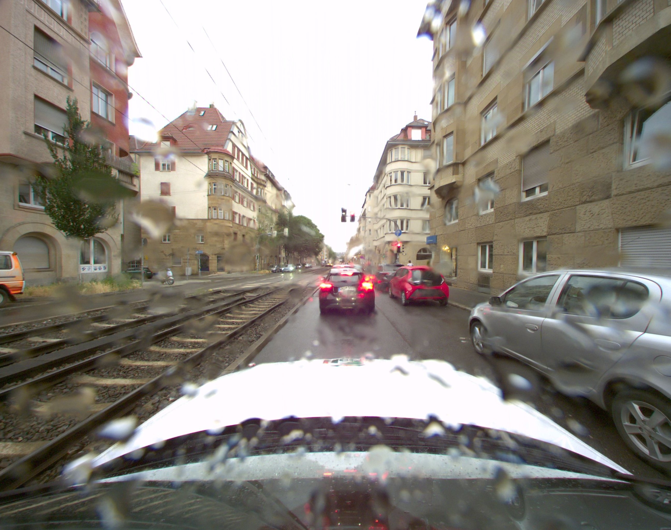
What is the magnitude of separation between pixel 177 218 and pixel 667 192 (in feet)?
136

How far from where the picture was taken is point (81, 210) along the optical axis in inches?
477

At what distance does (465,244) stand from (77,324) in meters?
15.7

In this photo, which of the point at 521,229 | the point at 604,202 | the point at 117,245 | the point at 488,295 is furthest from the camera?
the point at 117,245

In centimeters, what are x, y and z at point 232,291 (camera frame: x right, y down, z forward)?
(-616, 160, 1441)

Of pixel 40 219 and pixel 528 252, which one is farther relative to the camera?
pixel 40 219

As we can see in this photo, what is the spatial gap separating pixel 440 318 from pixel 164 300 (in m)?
11.0

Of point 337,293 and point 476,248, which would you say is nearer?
point 337,293

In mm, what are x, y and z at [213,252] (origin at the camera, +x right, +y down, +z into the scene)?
(-17517, -1450, 34602)

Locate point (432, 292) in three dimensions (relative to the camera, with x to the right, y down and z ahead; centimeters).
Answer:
(331, 104, 902)

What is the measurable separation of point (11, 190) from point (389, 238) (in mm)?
31971

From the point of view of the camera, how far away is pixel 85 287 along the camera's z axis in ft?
38.1

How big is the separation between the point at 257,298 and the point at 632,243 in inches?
481

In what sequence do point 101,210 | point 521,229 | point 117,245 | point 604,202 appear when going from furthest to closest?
point 117,245, point 101,210, point 521,229, point 604,202

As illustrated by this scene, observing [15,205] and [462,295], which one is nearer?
[462,295]

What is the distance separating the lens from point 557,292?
290cm

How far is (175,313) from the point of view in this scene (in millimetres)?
7969

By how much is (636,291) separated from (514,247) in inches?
349

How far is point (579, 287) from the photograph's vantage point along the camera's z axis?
9.45ft

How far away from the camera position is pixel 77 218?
11.8 m

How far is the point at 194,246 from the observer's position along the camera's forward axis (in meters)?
30.1

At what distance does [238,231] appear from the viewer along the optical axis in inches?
1546

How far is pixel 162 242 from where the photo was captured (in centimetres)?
3480
